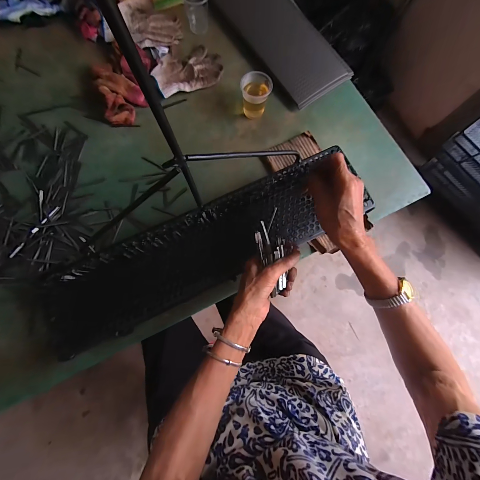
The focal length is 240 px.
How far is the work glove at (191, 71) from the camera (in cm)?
56.6
